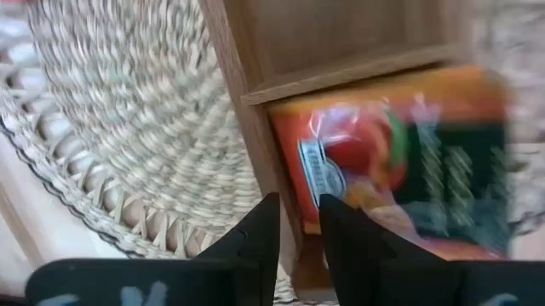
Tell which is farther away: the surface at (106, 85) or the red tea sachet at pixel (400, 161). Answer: The surface at (106, 85)
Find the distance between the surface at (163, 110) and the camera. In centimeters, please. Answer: 16.5cm
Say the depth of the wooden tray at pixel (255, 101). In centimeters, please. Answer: 11.1cm
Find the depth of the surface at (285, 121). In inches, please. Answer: 4.3in
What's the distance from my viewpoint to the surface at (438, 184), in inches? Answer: 4.1in
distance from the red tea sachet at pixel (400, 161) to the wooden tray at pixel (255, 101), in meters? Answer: 0.061m
